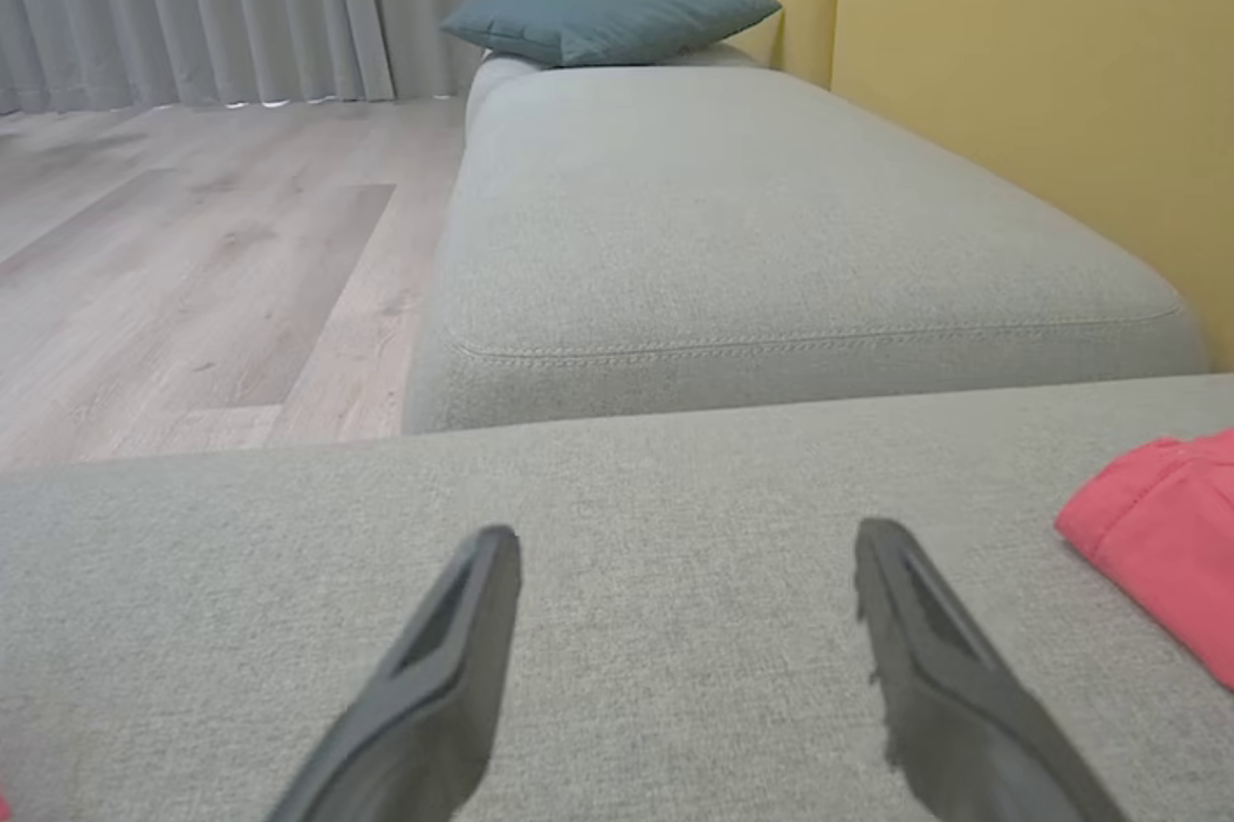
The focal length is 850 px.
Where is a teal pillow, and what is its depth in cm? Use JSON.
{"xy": [632, 13], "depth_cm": 148.4}
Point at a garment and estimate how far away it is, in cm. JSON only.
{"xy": [1191, 522], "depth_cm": 23.9}
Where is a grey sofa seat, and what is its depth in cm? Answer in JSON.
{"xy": [143, 609], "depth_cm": 25.9}
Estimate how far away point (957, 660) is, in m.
0.082
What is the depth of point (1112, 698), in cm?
21.6
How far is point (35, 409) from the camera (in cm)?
114.9
